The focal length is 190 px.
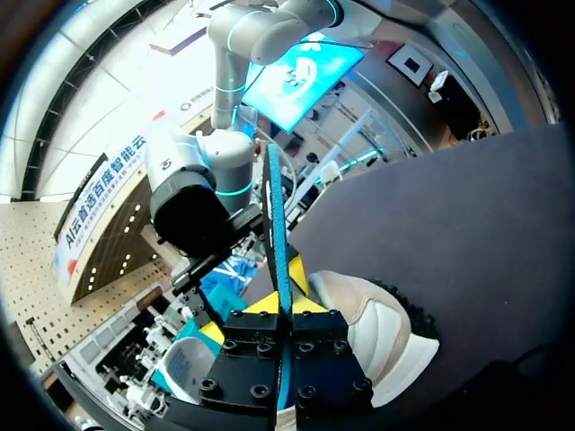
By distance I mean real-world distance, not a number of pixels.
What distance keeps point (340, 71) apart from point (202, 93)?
21.561ft

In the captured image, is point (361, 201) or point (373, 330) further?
point (361, 201)

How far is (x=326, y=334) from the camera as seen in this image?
72mm

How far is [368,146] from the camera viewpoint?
314.9cm

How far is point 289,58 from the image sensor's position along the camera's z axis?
1152 millimetres

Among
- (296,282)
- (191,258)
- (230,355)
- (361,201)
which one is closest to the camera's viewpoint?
(230,355)

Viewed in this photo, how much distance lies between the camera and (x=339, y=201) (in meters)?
0.642

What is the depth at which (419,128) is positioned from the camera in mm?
1286

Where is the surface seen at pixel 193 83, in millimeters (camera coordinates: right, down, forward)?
(-3145, -4628, 4663)

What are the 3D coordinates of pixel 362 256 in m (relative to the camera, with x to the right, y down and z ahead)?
(0.130, 0.062, 0.303)

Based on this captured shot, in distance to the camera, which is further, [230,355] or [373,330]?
[373,330]

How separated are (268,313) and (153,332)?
20.030ft

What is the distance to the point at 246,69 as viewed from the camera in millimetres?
380

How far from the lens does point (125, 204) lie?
189.92 inches

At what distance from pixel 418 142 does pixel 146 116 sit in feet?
23.270

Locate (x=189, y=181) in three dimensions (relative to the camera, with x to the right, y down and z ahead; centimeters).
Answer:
(-8.5, -3.3, 14.8)

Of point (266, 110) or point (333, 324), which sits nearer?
point (333, 324)

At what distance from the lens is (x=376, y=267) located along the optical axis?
0.251 m

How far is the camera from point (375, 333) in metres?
0.092

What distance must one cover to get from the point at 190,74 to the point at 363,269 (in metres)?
6.883

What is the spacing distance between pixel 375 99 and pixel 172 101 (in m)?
6.465

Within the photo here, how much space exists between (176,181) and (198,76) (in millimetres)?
7024

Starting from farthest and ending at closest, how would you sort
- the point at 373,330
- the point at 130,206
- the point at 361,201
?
the point at 130,206, the point at 361,201, the point at 373,330
